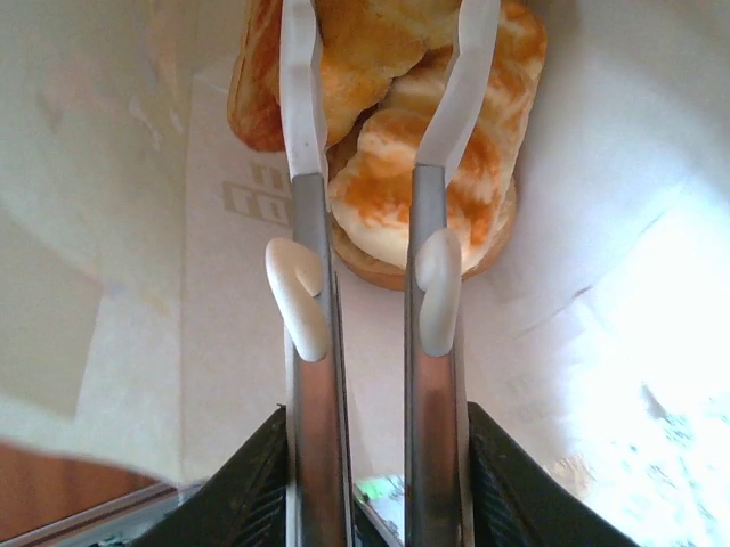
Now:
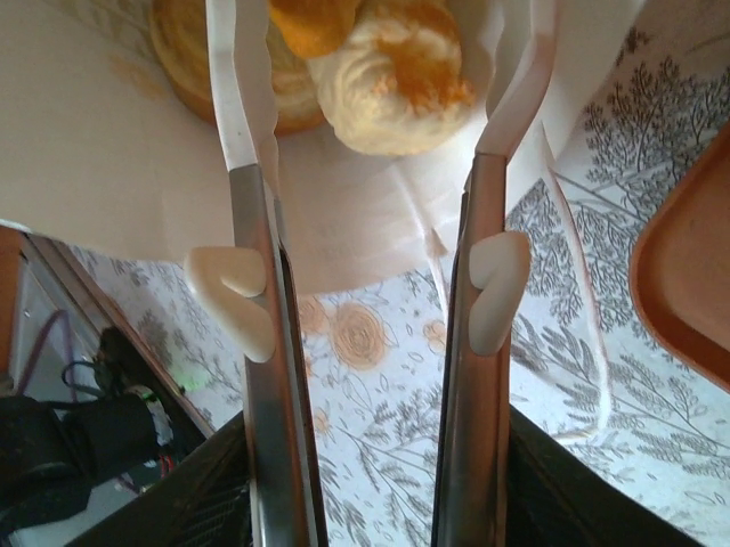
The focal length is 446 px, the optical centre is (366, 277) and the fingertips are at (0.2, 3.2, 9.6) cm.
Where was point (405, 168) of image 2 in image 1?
[590, 302]
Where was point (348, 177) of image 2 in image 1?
[528, 319]
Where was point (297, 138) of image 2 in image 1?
[468, 282]
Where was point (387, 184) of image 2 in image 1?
[574, 324]
